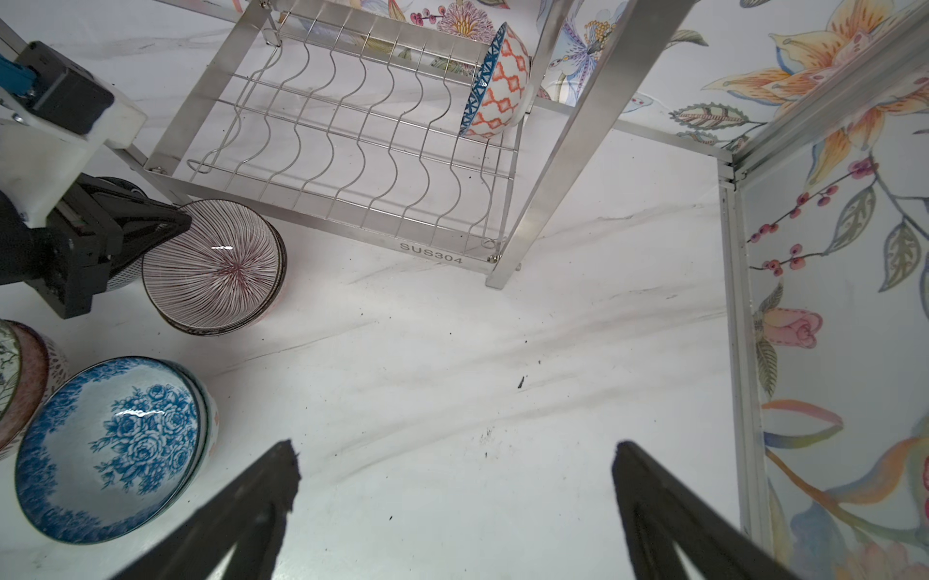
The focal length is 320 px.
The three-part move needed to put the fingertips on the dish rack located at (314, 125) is 18cm to the left, 6cm up and 41cm forward.
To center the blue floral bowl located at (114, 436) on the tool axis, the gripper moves 29cm to the left and 15cm down.
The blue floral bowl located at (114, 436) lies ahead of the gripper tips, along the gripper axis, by 13cm.
